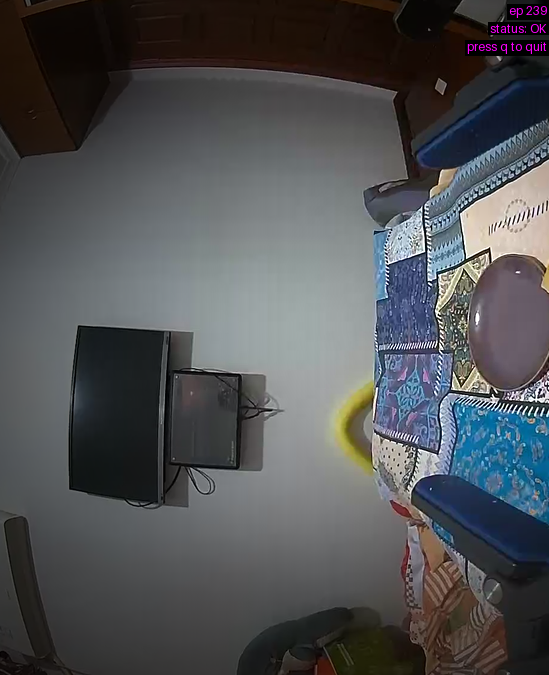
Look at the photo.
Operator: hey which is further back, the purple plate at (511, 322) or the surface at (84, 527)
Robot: surface at (84, 527)
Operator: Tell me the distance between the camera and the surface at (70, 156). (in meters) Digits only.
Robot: 1.75
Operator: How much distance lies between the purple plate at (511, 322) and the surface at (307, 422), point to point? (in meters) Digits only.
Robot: 1.19
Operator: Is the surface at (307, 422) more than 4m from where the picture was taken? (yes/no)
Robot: No
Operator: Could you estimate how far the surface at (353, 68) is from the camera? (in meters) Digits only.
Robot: 1.83
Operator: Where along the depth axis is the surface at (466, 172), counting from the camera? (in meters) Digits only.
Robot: 0.57
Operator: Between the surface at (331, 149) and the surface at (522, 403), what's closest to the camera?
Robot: surface at (522, 403)
